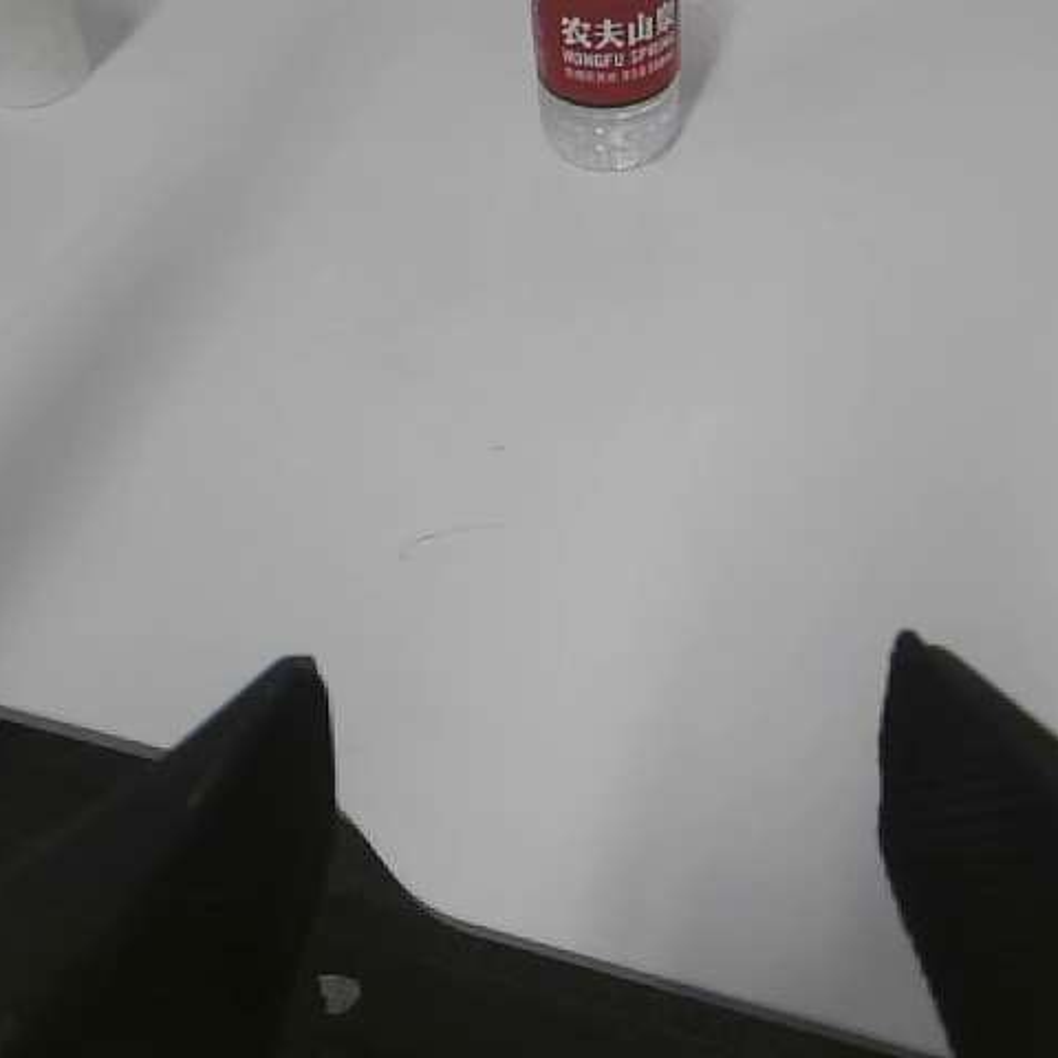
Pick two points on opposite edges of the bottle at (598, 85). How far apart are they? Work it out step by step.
Actual span ≈ 6.2 cm
Opposite edges: (538, 85), (679, 85)
Apparent span = 679 - 538 = 141 px
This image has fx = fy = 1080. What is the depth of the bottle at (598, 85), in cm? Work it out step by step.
Distance = focal length * actual span / apparent span = 1080 * 6.2 / 141 = 47.5 cm
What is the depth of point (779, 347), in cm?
43.5
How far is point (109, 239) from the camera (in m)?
0.49
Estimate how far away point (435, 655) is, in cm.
36.5
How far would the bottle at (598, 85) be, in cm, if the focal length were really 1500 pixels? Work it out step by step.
Distance = focal length * actual span / apparent span = 1500 * 6.2 / 141 = 66.0 cm
